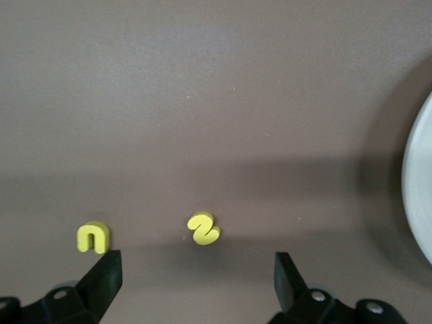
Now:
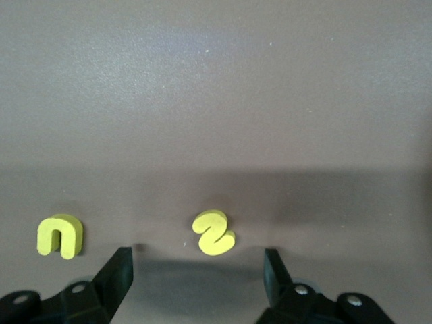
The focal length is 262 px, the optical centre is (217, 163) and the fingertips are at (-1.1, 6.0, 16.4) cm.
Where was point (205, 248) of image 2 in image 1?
[198, 240]
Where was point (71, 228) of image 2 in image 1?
[101, 231]
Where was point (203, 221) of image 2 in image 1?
[195, 221]
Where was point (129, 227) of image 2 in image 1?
[143, 227]
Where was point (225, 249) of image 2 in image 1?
[212, 240]
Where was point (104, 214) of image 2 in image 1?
[124, 219]
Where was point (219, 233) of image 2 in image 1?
[207, 229]
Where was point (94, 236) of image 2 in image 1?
[118, 236]
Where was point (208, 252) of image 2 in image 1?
[201, 243]
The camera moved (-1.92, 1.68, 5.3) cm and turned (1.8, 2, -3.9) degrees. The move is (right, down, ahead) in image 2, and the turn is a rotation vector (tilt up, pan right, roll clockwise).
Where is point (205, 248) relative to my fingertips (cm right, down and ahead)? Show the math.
Match in image 1: (198, 240)
Lens distortion: small
With the camera's turn undone = (198, 240) rotated by (-1.8, -2, 3.9) degrees = (183, 248)
Parallax in x = 183 - 205 = -22 px
Pixels from centre = 183 - 217 = -34 px
Depth = (focal length · move right - pixels from centre · move ahead) / parallax = (262 · (-1.92) - (-34) · 5.3) / (-22) = (-503.04 - (-180.2)) / (-22) = -322.84 / (-22) = 14.7 cm
Right of the camera = (x - centre x) · depth / focal length = (205 - 217) · 14.7 / 262 = -0.7 cm
Down from the camera = (y - centre y) · depth / focal length = (248 - 163) · 14.7 / 262 = 4.8 cm
Offset = (right, down, depth) - fingertips = (-0.7, 4.8, 14.7) - (-1.1, 6.0, 16.4) = (0.4, -1.2, -1.7) cm
Between the fingers? maybe
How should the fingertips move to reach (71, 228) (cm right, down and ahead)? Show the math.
Match in image 1: (101, 231)
Lens distortion: small
With the camera's turn undone = (101, 231) rotated by (-1.8, -2, 3.9) degrees = (84, 232)
Parallax in x = 84 - 71 = 13 px
Pixels from centre = 84 - 217 = -133 px
Depth = (focal length · move right - pixels from centre · move ahead) / parallax = (262 · (-1.92) - (-133) · 5.3) / 13 = (-503.04 - (-704.9)) / 13 = 201.86 / 13 = 15.5 cm
Right of the camera = (x - centre x) · depth / focal length = (71 - 217) · 15.5 / 262 = -8.6 cm
Down from the camera = (y - centre y) · depth / focal length = (228 - 163) · 15.5 / 262 = 3.8 cm
Offset = (right, down, depth) - fingertips = (-8.6, 3.8, 15.5) - (-1.1, 6.0, 16.4) = (-7.5, -2.2, -0.9) cm
Between the fingers? no
